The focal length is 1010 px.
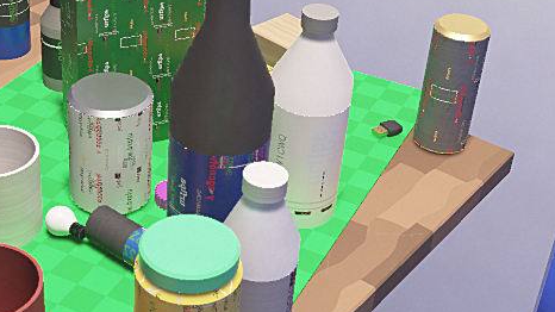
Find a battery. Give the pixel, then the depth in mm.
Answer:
(114, 234), 828 mm

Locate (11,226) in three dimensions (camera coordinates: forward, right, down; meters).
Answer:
(0.828, -0.221, 0.059)

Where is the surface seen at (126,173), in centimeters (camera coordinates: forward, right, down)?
(86.6, -13.0, 1.5)

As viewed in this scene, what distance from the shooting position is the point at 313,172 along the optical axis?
87.0 cm

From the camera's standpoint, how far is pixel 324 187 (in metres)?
0.885

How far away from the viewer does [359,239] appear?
2.957ft

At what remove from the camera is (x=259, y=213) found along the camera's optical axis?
2.197 ft

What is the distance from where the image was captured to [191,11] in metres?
0.932

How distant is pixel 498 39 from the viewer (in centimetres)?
125.3

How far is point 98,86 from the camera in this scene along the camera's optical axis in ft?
2.829

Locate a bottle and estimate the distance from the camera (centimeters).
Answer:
[219, 92], 69.5 centimeters

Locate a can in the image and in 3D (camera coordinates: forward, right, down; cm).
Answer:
(450, 83), at (97.9, 16.4, -6.9)

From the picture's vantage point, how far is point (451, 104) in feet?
3.249
